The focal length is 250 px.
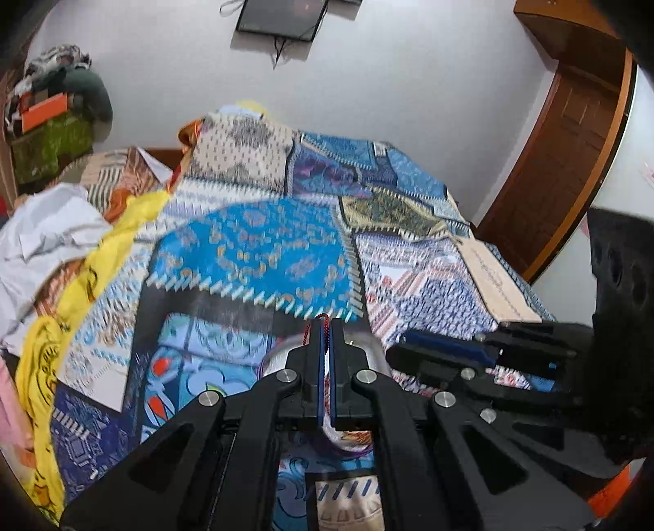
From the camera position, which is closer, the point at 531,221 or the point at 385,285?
the point at 385,285

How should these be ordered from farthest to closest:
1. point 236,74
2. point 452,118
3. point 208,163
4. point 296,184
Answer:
point 452,118 → point 236,74 → point 296,184 → point 208,163

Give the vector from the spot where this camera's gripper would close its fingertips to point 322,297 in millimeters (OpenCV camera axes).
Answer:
(-6, 1, 124)

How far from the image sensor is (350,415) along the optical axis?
66mm

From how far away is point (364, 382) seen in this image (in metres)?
0.07

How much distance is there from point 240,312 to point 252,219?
13.3 cm

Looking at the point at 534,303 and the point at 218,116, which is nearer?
the point at 534,303

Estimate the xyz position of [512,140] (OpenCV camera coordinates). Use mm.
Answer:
(1586, -1058, 1544)

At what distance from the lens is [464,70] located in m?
1.11

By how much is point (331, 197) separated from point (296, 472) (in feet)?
1.45

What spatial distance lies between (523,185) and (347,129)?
151.2cm

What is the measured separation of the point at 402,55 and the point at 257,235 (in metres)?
1.49

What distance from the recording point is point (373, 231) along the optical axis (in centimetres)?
36.2

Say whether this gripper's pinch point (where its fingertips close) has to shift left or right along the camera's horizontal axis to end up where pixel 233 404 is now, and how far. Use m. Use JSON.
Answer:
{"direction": "left", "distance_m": 0.030}

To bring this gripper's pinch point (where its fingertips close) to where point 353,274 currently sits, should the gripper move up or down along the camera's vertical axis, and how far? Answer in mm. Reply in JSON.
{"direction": "up", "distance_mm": 22}

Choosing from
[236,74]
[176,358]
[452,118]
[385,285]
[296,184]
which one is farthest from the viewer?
[452,118]

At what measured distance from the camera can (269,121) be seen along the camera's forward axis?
0.59 m

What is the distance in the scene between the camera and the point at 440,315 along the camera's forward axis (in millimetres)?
235

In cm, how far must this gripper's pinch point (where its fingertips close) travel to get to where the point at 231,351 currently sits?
9.8

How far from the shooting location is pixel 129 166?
604mm

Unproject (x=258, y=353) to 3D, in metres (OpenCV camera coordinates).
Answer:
(-0.057, 0.073, 0.188)

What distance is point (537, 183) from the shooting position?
1390 millimetres

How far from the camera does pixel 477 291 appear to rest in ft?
0.95

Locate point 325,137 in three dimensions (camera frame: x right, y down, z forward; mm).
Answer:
(-9, -415, 757)

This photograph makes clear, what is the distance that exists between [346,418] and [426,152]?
72.66 inches

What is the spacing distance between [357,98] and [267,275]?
1.39 meters

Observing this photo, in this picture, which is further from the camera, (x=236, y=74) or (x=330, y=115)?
(x=330, y=115)
